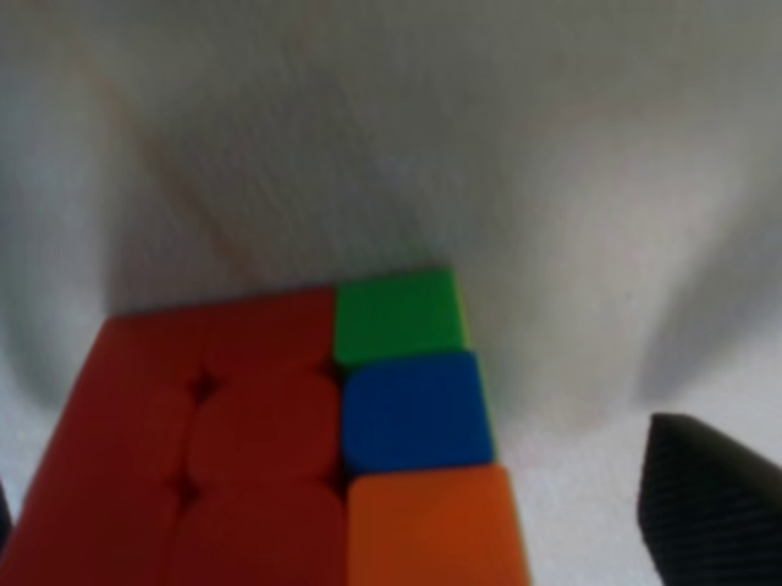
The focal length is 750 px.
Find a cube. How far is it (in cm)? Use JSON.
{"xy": [413, 412], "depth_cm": 9.3}
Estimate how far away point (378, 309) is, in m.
0.11
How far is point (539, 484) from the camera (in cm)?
14.9
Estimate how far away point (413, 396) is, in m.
0.10
